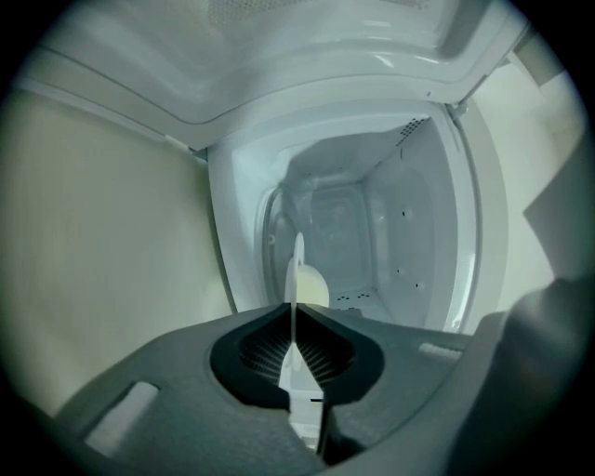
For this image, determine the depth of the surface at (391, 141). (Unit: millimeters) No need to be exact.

About 121 millimetres

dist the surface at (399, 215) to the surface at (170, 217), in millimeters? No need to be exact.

About 301 millimetres

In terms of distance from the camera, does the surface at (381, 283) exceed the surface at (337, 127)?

Yep

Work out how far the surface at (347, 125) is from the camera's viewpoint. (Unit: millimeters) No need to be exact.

About 94 millimetres

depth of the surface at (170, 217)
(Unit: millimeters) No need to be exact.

About 89 millimetres

